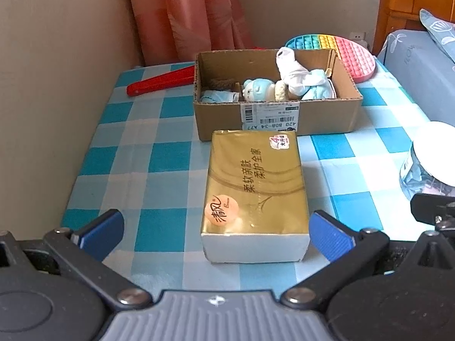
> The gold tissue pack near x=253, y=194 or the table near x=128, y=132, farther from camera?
Between the gold tissue pack near x=253, y=194 and the table near x=128, y=132, the one lying at greater depth is the table.
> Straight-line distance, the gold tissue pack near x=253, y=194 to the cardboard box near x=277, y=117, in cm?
The Euclidean distance from the gold tissue pack near x=253, y=194 to the cardboard box near x=277, y=117 measures 14.1 cm.
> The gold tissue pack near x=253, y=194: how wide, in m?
The real width of the gold tissue pack near x=253, y=194 is roughly 0.091 m.
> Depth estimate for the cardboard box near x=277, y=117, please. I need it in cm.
The z-distance from the camera to the cardboard box near x=277, y=117 is 35.8 cm.
